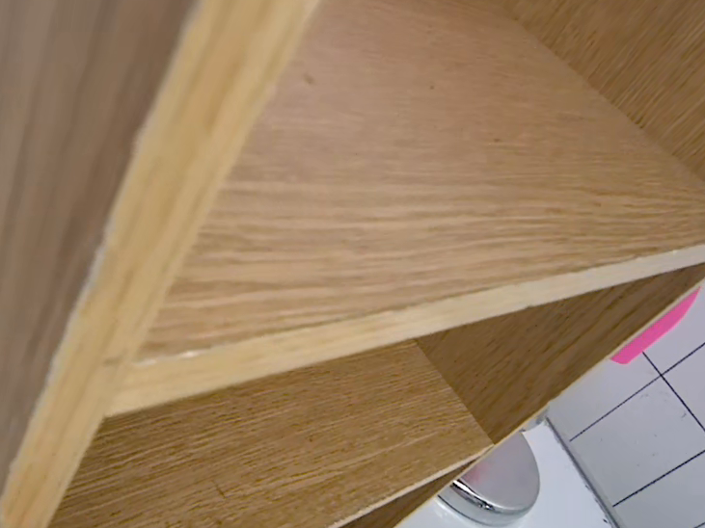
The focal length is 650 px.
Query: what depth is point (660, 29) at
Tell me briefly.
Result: That's 33.2 cm.
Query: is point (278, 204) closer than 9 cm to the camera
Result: No
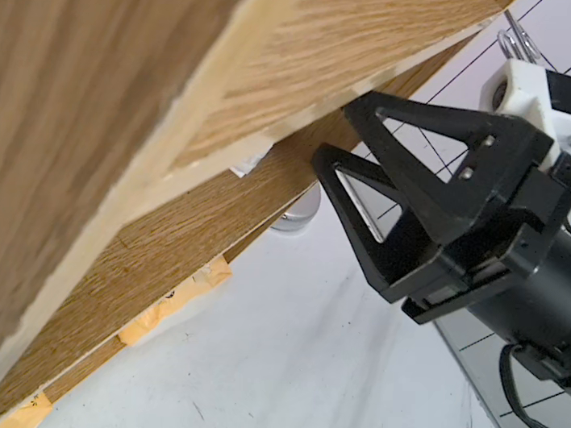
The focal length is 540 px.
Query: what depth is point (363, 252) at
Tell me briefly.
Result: That's 28.3 cm.
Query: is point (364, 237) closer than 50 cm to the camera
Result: Yes
